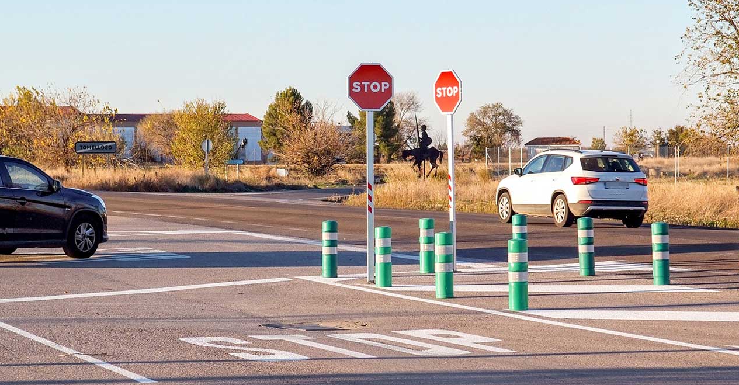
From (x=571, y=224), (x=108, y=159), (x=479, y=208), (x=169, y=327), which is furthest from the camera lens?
(x=108, y=159)

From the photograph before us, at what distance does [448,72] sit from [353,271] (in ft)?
10.2

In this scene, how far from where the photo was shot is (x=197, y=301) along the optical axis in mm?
10743

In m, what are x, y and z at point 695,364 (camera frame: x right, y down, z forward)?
(2.43, 1.28, 7.09)

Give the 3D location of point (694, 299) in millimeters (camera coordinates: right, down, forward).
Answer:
(3600, 1185, 10541)

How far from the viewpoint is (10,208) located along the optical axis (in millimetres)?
14078

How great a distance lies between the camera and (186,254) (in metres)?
16.0

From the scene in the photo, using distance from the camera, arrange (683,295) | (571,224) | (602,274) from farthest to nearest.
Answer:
(571,224) → (602,274) → (683,295)

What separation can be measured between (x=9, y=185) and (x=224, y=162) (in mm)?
47011

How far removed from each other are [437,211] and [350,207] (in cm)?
346

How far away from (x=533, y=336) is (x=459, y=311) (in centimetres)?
154

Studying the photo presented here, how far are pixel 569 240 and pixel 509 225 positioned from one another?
155 inches

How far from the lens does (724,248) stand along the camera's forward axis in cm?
1590

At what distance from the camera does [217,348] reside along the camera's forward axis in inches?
309

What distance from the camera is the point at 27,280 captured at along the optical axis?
1255cm

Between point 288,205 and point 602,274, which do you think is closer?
point 602,274

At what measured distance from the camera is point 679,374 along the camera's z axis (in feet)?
22.2

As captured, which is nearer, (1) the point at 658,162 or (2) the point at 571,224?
(2) the point at 571,224

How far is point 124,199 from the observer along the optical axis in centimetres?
3604

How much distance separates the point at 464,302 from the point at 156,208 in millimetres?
21429

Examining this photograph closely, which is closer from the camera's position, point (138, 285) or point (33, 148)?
point (138, 285)

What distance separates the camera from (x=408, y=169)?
41050 millimetres

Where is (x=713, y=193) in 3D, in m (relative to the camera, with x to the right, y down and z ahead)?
(8.97, 0.03, 24.78)
